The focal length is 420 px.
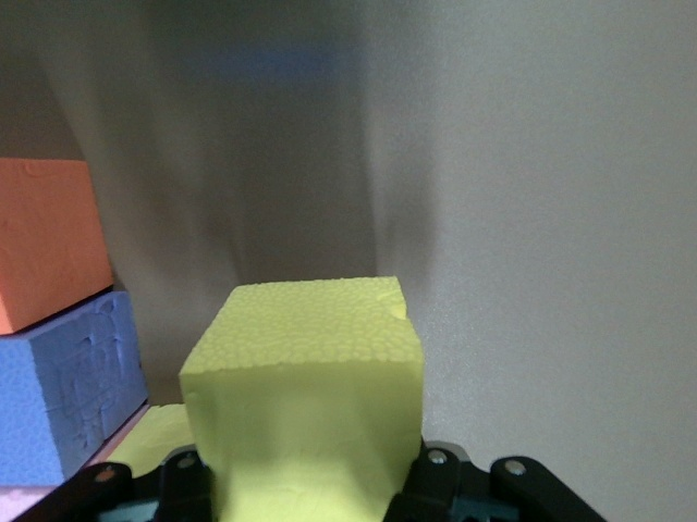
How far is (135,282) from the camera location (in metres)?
0.20

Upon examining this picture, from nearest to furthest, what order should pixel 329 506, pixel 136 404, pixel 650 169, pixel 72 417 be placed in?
pixel 329 506 → pixel 72 417 → pixel 650 169 → pixel 136 404

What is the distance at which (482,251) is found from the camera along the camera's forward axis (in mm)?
196

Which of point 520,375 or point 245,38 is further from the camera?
point 520,375

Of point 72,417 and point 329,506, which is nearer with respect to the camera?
point 329,506

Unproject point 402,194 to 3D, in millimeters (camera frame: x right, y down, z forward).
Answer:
(23, -31, 191)

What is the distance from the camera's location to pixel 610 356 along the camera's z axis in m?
0.21

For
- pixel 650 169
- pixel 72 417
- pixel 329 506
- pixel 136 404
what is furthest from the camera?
pixel 136 404

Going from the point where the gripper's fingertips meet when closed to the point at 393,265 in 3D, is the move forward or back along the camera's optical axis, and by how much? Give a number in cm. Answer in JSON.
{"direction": "forward", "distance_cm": 3.5}

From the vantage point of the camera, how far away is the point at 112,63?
18.2 centimetres

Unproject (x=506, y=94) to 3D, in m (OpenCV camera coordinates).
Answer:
(0.067, -0.073, 0.180)

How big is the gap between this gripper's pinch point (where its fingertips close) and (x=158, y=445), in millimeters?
79

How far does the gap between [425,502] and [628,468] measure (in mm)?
194

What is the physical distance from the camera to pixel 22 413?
0.15 meters

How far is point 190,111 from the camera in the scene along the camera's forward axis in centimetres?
18.6

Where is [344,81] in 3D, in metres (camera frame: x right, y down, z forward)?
(-0.003, -0.078, 0.181)

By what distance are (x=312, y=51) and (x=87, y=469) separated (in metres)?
0.17

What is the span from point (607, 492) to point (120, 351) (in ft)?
0.85

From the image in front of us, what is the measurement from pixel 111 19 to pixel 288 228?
0.12 meters

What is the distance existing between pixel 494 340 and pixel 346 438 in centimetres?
12.3

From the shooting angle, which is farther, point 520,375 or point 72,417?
point 520,375

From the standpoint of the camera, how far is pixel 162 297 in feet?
0.67

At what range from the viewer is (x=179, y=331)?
209mm

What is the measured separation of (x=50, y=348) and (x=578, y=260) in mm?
224

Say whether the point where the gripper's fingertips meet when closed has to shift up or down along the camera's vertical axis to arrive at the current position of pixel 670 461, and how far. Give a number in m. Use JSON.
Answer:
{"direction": "down", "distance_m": 0.045}

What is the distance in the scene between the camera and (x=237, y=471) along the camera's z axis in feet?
0.35

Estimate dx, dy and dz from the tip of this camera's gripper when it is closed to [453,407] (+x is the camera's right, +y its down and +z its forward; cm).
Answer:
(6.3, 1.4, 5.1)
